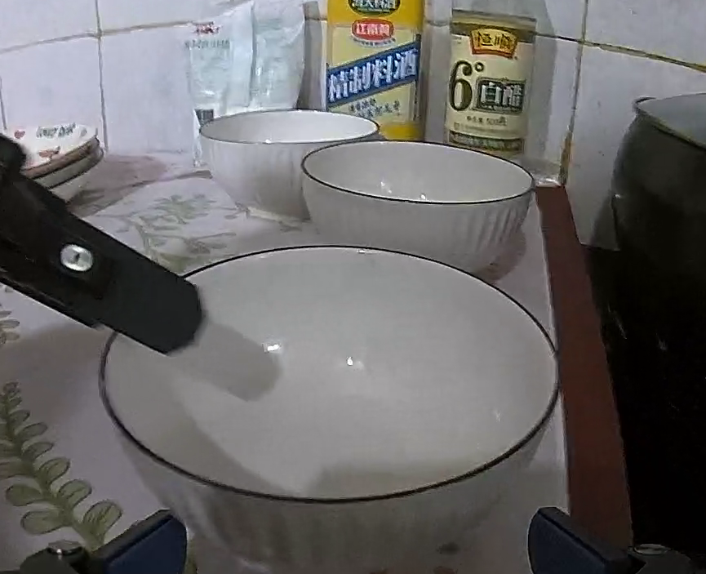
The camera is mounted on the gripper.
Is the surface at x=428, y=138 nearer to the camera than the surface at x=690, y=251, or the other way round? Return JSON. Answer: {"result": "surface at x=690, y=251"}
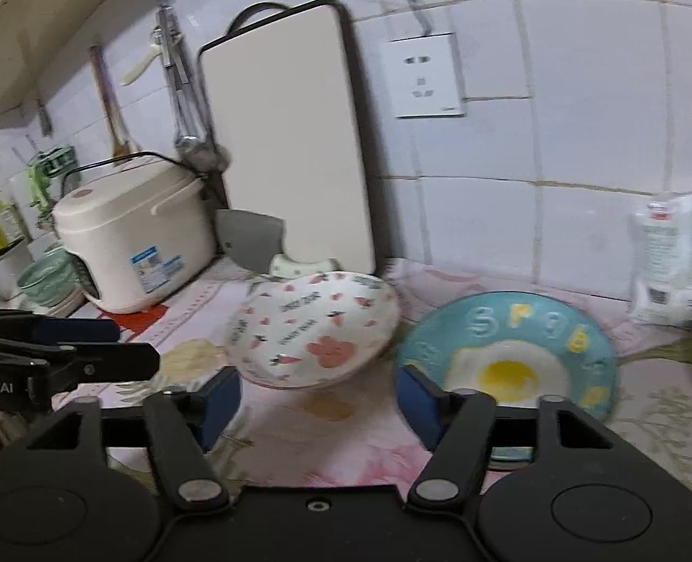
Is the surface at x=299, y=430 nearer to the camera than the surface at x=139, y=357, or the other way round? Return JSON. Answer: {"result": "surface at x=139, y=357"}
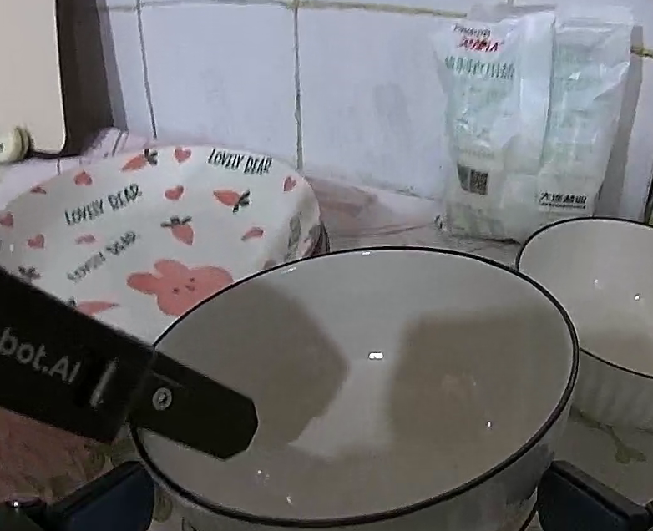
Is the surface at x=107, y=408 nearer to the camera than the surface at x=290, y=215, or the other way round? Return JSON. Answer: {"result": "surface at x=107, y=408"}
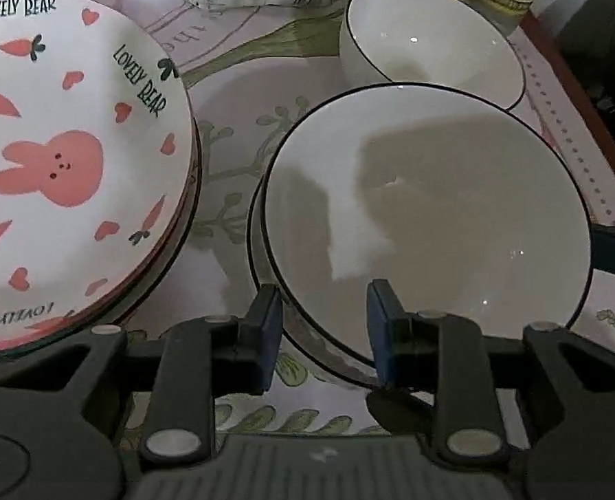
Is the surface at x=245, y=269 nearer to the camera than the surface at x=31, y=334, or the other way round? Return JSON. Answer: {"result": "surface at x=31, y=334"}
